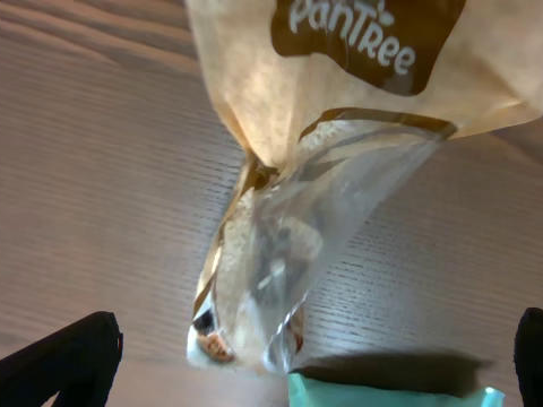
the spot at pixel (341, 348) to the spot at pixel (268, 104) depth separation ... 8 centimetres.
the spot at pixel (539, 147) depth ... 17 centimetres.
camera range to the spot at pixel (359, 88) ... 13 centimetres.
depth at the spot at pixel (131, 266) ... 22 centimetres.
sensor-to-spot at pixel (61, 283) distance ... 24 centimetres.
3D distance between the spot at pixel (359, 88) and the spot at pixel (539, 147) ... 11 centimetres.
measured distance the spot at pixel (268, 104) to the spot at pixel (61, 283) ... 18 centimetres.
